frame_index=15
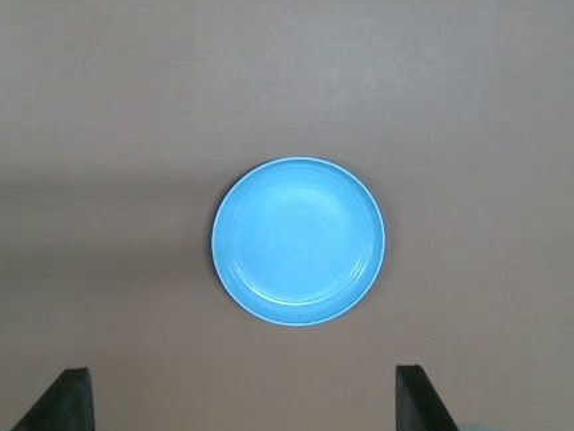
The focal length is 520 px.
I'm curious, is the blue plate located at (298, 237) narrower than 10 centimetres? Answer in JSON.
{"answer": false}
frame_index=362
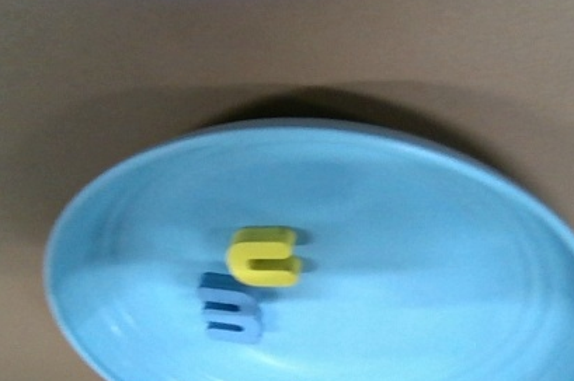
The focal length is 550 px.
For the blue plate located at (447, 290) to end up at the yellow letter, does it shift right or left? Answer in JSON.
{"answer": "left"}
